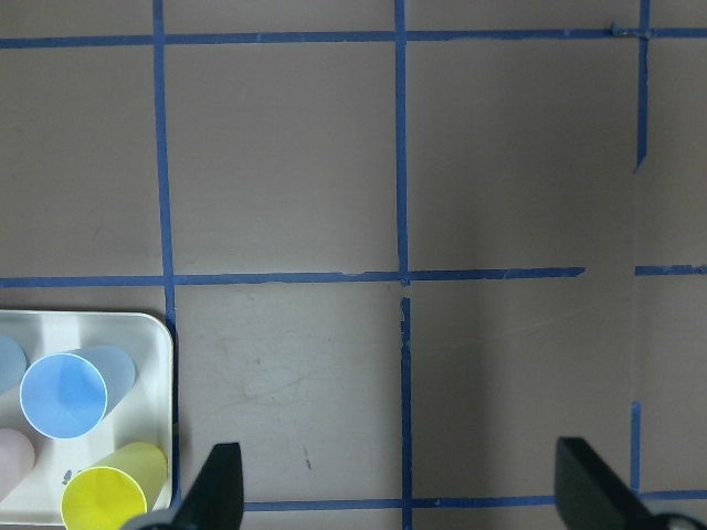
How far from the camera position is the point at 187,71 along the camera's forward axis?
0.505 metres

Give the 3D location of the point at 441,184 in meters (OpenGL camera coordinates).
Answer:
(0.085, 0.083, -0.517)

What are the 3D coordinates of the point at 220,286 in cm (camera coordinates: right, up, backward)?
(-13.8, -2.0, -52.0)

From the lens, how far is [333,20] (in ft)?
1.656

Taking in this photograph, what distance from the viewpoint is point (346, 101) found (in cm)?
51.0

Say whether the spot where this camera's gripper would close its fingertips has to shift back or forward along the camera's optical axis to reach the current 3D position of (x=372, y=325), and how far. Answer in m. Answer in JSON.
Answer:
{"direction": "forward", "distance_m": 0.364}

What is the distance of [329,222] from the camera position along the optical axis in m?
0.517

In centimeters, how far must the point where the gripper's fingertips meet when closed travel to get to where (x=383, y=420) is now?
38.4

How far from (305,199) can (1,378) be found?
0.334 metres

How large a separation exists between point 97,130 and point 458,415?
0.465 metres

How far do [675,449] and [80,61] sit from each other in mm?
726

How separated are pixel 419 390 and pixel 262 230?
0.753ft

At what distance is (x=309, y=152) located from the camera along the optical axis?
0.513 m

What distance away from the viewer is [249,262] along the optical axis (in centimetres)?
51.8

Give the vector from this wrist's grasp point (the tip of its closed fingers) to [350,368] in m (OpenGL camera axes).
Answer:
(-0.018, -0.047, -0.367)

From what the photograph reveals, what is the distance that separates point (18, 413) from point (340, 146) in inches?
16.83

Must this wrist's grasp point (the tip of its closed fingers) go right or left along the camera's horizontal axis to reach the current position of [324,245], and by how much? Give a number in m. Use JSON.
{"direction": "left", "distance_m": 0.045}

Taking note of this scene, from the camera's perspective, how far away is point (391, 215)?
0.518 m

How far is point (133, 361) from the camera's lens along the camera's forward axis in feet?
1.700

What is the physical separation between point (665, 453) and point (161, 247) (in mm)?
565

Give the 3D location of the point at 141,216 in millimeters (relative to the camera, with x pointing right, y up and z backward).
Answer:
(-215, 50, -514)

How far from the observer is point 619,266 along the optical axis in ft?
1.721
